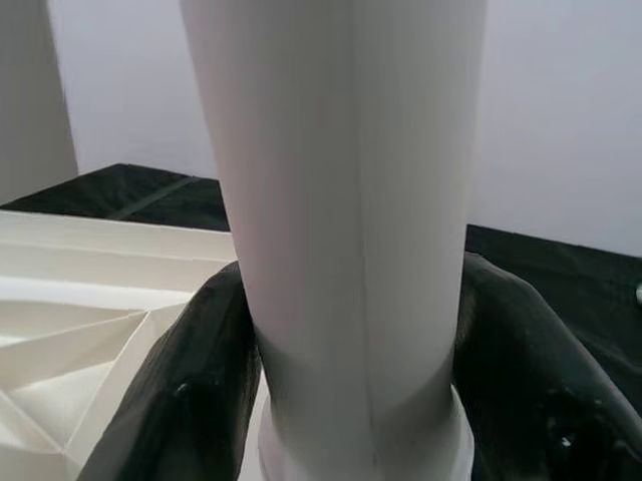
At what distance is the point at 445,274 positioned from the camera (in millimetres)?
60

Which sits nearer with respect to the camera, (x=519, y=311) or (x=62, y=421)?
(x=519, y=311)

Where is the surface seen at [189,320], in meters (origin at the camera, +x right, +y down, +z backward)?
(-0.022, 0.014, -0.066)

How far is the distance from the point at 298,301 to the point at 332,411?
0.071 feet

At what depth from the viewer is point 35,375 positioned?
9.94 inches

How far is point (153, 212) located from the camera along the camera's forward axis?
53.5 cm

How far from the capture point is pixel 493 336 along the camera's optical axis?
0.211ft

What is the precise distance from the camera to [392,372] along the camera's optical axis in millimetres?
63

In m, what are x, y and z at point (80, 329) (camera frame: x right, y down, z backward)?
(-0.165, 0.065, -0.274)

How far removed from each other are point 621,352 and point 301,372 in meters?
0.39

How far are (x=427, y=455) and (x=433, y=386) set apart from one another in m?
0.01

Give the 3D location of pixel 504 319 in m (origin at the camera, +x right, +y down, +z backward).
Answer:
(0.029, 0.013, -0.063)

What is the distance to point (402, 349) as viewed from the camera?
0.06m

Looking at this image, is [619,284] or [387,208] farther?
[619,284]

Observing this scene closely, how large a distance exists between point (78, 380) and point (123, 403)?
0.811ft

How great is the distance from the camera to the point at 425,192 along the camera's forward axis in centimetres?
5.5

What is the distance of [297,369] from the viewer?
0.07 m

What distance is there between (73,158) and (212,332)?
2.550 ft

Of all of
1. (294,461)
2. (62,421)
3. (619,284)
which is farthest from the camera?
(619,284)

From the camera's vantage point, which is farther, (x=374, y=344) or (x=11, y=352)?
(x=11, y=352)

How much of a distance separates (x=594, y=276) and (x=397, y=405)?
0.51 metres

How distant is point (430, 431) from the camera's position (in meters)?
0.07

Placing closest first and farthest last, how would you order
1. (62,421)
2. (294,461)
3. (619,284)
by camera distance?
(294,461), (62,421), (619,284)
